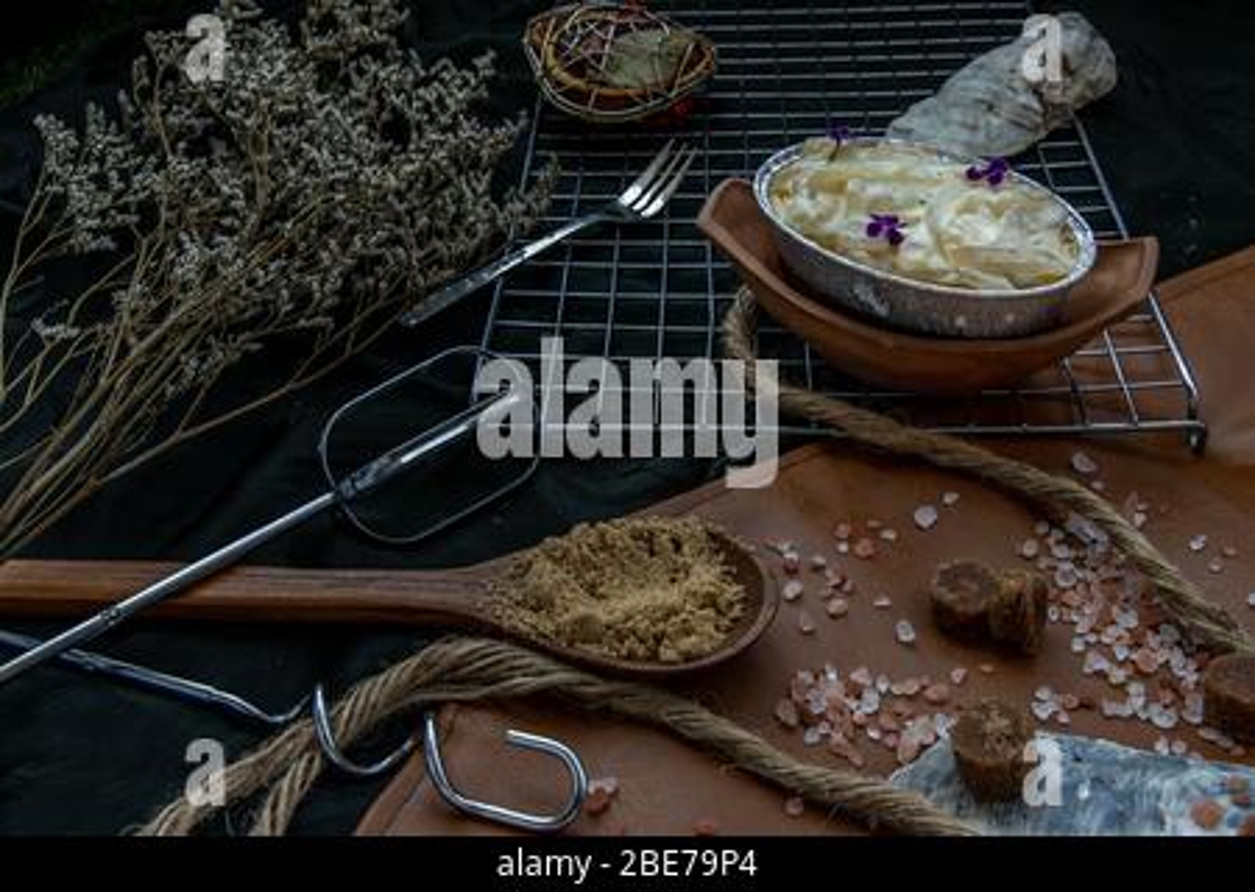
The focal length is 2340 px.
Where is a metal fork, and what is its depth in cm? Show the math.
Pixel: (614, 210)
Endpoints: (402, 324), (695, 157)
Span in the image = √((695 − 402)² + (324 − 157)²) = 337 px
True span ≈ 13.6 cm
Depth = focal length × true span / span in the image = 2340 × 13.6 / 337 = 94.4 cm
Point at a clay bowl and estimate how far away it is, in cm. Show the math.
Pixel: (921, 352)
Endpoints: (698, 224), (1128, 313)
Span in the image = √((1128 − 698)² + (313 − 224)²) = 439 px
True span ≈ 15.1 cm
Depth = focal length × true span / span in the image = 2340 × 15.1 / 439 = 80.5 cm
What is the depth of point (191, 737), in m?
0.724
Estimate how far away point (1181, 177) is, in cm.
97.0
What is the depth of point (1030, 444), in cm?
81.9
